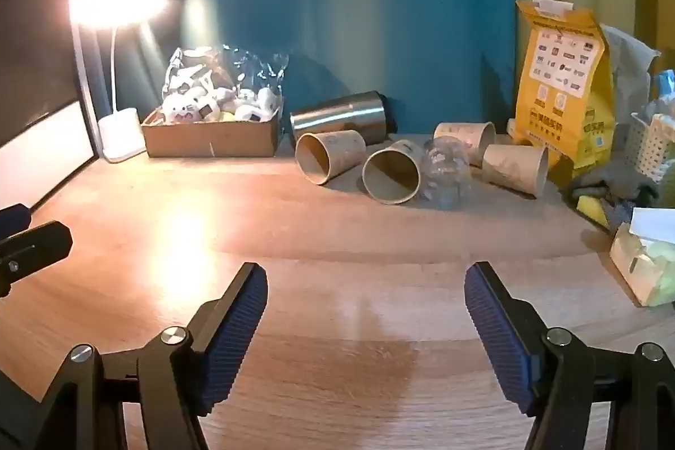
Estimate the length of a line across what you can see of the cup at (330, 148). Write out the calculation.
Actual span ≈ 6.3 cm
Edges: (329, 132), (332, 178)
Apparent span = √((332 - 329)² + (178 - 132)²) = 46 px
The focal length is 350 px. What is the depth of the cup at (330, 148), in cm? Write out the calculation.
Distance from the camera = focal length × actual span / apparent span = 350 × 6.3 / 46 = 47.9 cm
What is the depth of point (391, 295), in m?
0.30
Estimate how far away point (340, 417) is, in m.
0.20
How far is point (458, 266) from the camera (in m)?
0.33
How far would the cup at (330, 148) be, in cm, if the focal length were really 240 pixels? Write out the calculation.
Distance from the camera = focal length × actual span / apparent span = 240 × 6.3 / 46 = 32.9 cm
